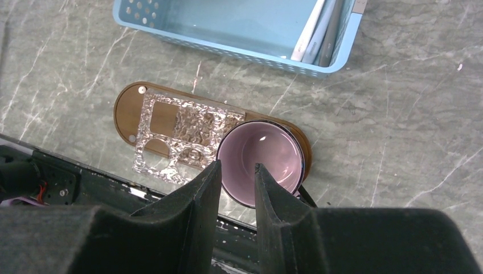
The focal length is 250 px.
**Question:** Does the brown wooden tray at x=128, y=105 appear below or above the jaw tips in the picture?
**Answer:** Above.

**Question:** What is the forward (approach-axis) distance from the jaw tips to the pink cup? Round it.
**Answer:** About 12 cm.

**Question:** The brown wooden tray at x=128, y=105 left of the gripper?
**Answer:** Yes.

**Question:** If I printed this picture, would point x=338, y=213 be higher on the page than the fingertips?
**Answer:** No.

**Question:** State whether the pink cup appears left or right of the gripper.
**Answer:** Right.

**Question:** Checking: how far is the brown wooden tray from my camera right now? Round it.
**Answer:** About 38 cm.

